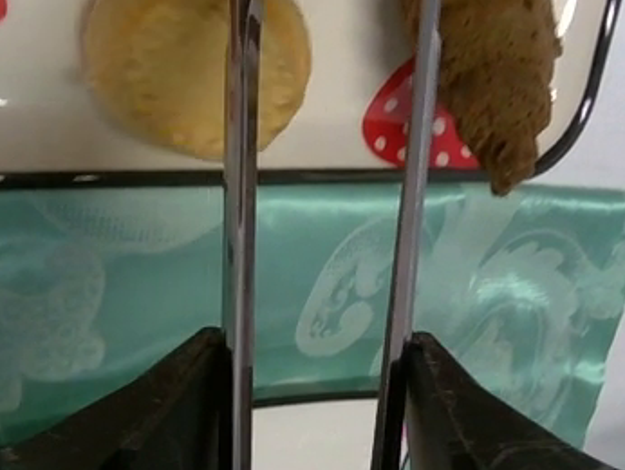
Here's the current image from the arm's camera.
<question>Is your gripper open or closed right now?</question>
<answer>Your gripper is open, with a clear gap between its two fingers.</answer>
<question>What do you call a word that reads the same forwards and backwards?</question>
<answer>A palindrome</answer>
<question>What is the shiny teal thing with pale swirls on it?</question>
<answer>A patterned cloth</answer>
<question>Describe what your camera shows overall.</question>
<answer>Two gripper fingers reach over a shiny teal cloth with a pale swirling pattern. Beyond the cloth is a white surface with a dark rim, holding a round yellowish item, a rough brown item and something red with white dots.</answer>
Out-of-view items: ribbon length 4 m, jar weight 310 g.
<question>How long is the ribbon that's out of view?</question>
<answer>The ribbon is 4 m long.</answer>
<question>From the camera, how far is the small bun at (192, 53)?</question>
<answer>~21.4cm</answer>
